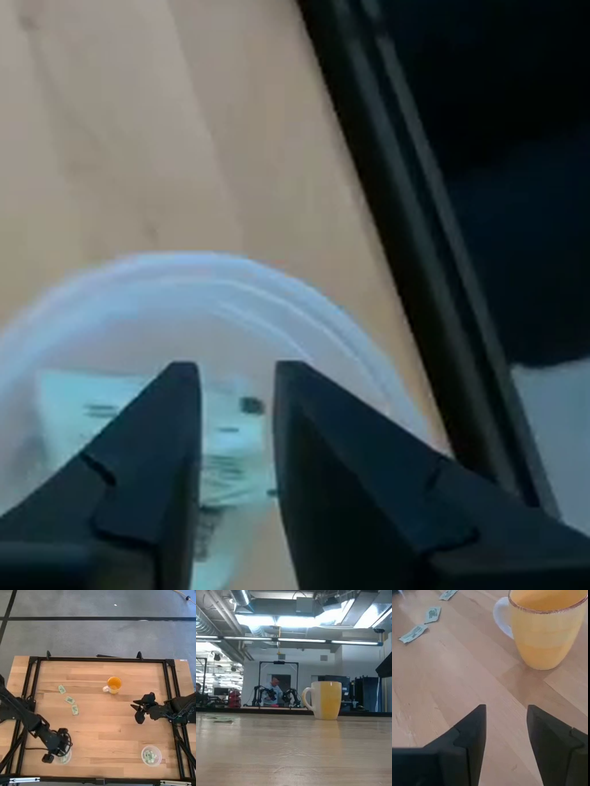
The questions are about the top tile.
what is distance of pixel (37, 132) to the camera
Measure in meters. 0.197 meters
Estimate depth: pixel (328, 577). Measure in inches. 3.2 inches
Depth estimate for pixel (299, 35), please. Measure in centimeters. 25.0 centimeters
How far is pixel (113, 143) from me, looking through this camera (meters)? 0.208 meters
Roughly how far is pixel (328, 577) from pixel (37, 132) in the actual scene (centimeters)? 15.7 centimeters
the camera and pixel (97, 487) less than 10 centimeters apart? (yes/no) yes
